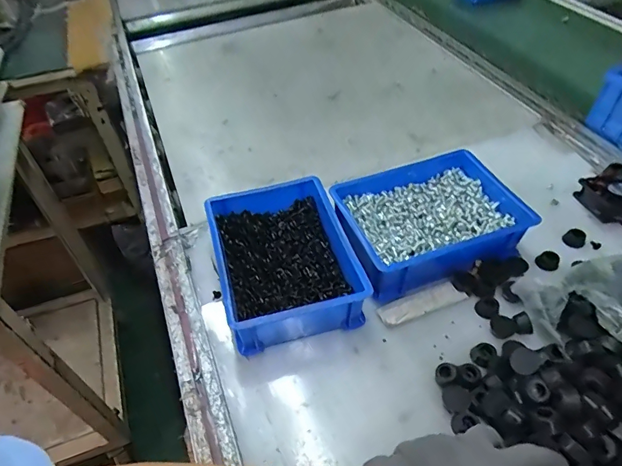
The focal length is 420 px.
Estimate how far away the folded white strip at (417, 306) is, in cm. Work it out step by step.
Endpoints: (382, 321), (463, 291)
Actual size ≈ 9.7 cm
Size in the image = √((463 - 382)² + (321 - 291)²) = 86 px
Depth = focal length × actual size / size in the image = 420 × 9.7 / 86 = 47.4 cm
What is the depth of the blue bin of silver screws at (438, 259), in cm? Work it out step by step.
Endpoints: (365, 272), (532, 208)
Actual size ≈ 21.7 cm
Size in the image = √((532 - 365)² + (272 - 208)²) = 179 px
Depth = focal length × actual size / size in the image = 420 × 21.7 / 179 = 50.9 cm
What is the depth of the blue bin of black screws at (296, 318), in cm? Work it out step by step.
Endpoints: (266, 186), (306, 337)
Actual size ≈ 18.1 cm
Size in the image = √((306 - 266)² + (337 - 186)²) = 156 px
Depth = focal length × actual size / size in the image = 420 × 18.1 / 156 = 48.7 cm
